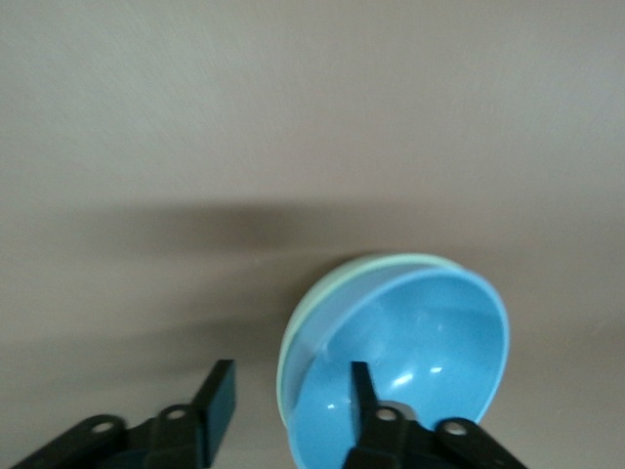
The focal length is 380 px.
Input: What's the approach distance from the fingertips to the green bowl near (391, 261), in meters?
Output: about 0.060 m
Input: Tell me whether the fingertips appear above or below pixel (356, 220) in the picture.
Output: below
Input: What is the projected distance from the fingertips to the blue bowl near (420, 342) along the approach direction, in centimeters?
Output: about 7.7 cm
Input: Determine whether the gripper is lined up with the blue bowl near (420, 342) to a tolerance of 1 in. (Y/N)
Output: N
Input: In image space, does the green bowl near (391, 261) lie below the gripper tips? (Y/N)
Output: N
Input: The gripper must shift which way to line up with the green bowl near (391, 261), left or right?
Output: right
